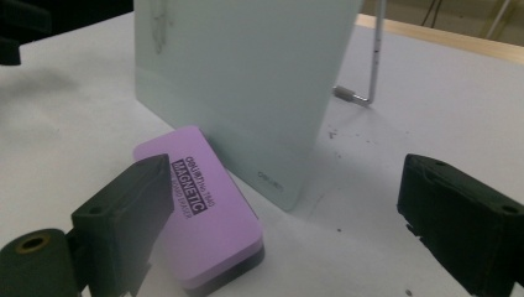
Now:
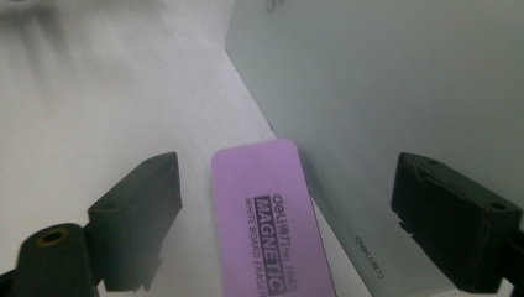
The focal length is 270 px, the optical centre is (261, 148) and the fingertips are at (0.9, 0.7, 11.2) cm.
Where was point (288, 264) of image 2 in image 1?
[205, 192]
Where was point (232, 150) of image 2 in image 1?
[149, 142]
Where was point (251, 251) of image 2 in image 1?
[175, 194]
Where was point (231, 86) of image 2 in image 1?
[145, 119]
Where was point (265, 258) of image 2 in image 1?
[186, 194]
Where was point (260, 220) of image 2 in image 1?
[178, 174]
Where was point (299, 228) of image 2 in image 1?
[209, 169]
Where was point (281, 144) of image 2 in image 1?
[185, 129]
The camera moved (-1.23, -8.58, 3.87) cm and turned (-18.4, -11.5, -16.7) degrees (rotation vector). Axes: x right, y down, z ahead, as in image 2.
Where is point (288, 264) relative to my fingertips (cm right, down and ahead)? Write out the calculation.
Same point in image 1: (205, 192)
Lens distortion: small
Without the rotation = (205, 192) rotated by (18.4, 11.5, 16.7) degrees = (262, 96)
Parallax in y = 96 − 264 = -168 px
Pixels from centre = 96 − 148 = -52 px
Depth = (focal length × move down − pixels from centre × move ahead) / parallax = (270 × (-8.58) − (-52) × 3.87) / (-168) = (-2316.6 − (-201.24)) / (-168) = -2115.36 / (-168) = 12.6 cm
Right of the camera = (x − centre x) × depth / focal length = (288 − 261) × 12.6 / 270 = 1.3 cm
Down from the camera = (y − centre y) × depth / focal length = (264 − 148) × 12.6 / 270 = 5.4 cm
Offset = (right, down, depth) − fingertips = (1.3, 5.4, 12.6) − (0.9, 0.7, 11.2) = (0.4, 4.7, 1.4) cm
Between the fingers? no
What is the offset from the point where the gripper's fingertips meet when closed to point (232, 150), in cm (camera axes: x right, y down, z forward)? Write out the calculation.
Same point in image 1: (149, 142)
Lens distortion: small
Without the rotation = (149, 142) rotated by (18.4, 11.5, 16.7) degrees = (221, 30)
Parallax in y = 30 − 150 = -120 px
Pixels from centre = 30 − 148 = -118 px
Depth = (focal length × move down − pixels from centre × move ahead) / parallax = (270 × (-8.58) − (-118) × 3.87) / (-120) = (-2316.6 − (-456.66)) / (-120) = -1859.94 / (-120) = 15.5 cm
Right of the camera = (x − centre x) × depth / focal length = (232 − 261) × 15.5 / 270 = -1.7 cm
Down from the camera = (y − centre y) × depth / focal length = (150 − 148) × 15.5 / 270 = 0.1 cm
Offset = (right, down, depth) − fingertips = (-1.7, 0.1, 15.5) − (0.9, 0.7, 11.2) = (-2.6, -0.6, 4.3) cm
Between the fingers? no
